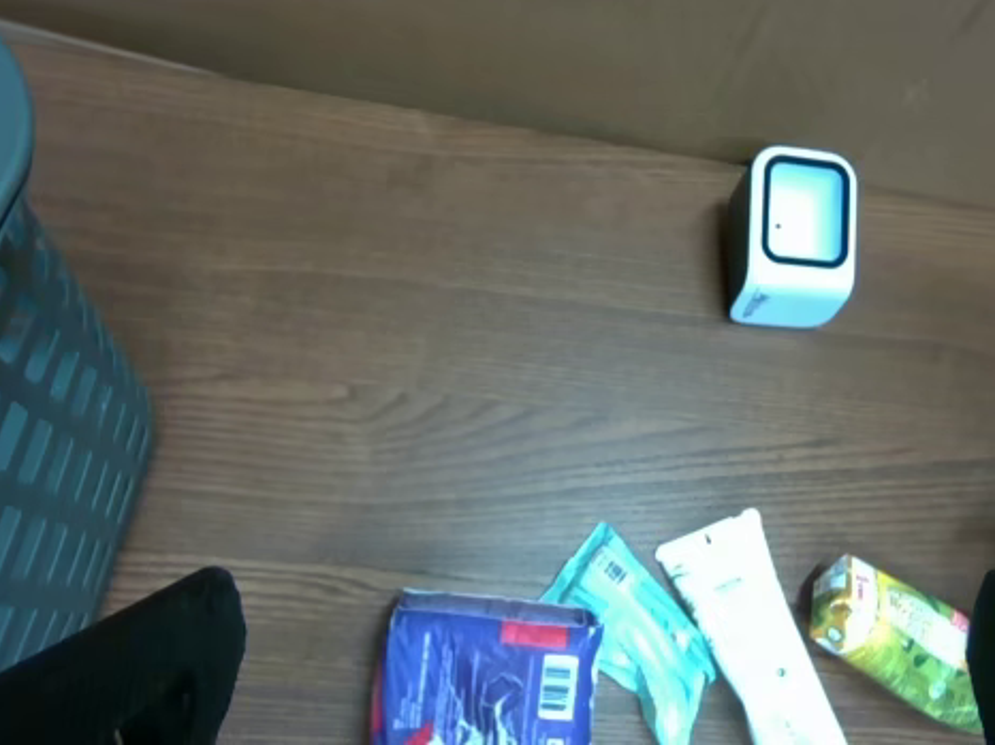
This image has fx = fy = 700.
How far from the tips of my gripper is the purple packet at <490, 658>? Tell me briefly.
Answer:
The fingertips are 319 mm from the purple packet at <490, 658>.
Measure the sideways offset of the green packet at <656, 660> from the jaws. Tell me briefly.
Answer:
39 mm to the right, more or less.
Q: Based on the wrist camera image, which vertical direction must the end effector shift to point directly at the green packet at <656, 660>? Tell me briefly.
Answer:
Go down.
Quick sanity check: is the grey basket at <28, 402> closer than 200 mm to the end effector tips?
Answer:
Nope
How far does the camera sit from the green packet at <656, 660>? Tell me briefly.
Answer:
Somewhere near 433 mm.
